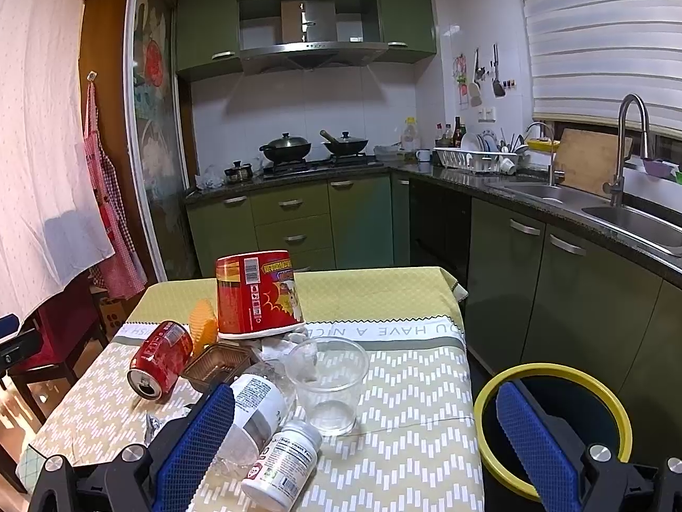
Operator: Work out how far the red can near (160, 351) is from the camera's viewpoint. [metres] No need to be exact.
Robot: ~0.36 metres
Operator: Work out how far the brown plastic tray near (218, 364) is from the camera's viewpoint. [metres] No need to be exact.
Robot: ~0.36 metres
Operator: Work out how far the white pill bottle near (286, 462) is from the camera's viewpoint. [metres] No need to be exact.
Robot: ~0.24 metres
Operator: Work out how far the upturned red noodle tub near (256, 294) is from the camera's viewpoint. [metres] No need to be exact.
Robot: ~0.40 metres
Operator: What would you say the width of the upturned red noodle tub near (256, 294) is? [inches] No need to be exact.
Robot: ~4 inches
